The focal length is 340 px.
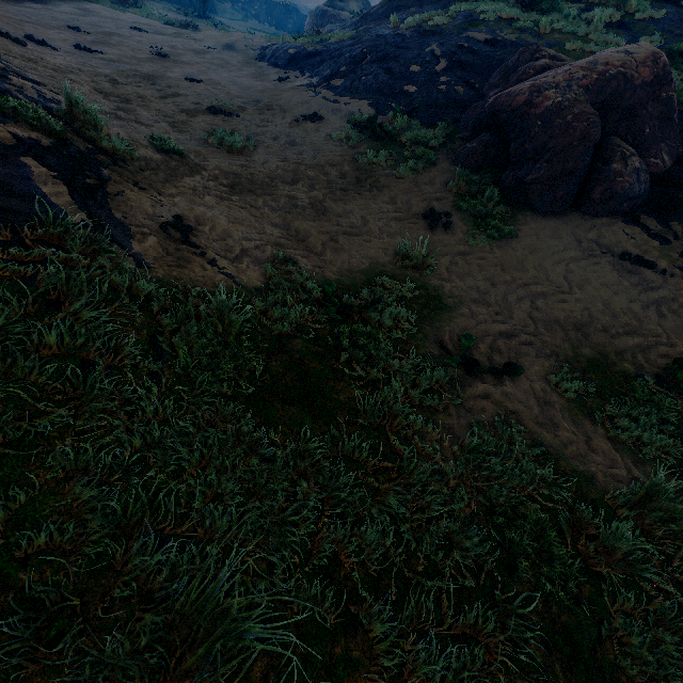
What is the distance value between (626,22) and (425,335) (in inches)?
615

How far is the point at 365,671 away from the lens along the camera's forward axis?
1503 millimetres

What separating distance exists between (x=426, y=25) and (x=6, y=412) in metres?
17.0

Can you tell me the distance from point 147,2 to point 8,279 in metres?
43.1

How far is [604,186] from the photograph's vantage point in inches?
258

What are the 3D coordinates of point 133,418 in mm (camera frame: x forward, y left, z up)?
(1720, 1045, -390)

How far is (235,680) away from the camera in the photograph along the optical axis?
1.28 meters

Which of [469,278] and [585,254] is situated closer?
[469,278]

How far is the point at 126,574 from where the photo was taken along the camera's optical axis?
1325 mm

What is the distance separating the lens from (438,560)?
6.48 feet

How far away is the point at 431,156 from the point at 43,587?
9326mm

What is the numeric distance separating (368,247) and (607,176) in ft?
16.8

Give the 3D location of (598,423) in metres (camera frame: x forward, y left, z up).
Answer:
(3.57, -2.68, -0.85)

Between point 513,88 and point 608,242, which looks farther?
point 513,88

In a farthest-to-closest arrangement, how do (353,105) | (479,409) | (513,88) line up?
(353,105) → (513,88) → (479,409)

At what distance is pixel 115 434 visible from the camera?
5.28 ft

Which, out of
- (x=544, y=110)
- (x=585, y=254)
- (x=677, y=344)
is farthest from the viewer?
(x=544, y=110)

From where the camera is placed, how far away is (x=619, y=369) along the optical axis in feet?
14.0

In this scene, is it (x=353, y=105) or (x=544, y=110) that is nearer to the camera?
(x=544, y=110)

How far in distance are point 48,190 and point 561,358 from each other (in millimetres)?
5549

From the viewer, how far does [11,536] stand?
1213mm

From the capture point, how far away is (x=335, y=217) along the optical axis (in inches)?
231

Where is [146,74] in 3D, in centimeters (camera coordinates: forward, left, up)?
(1030, 588, 807)
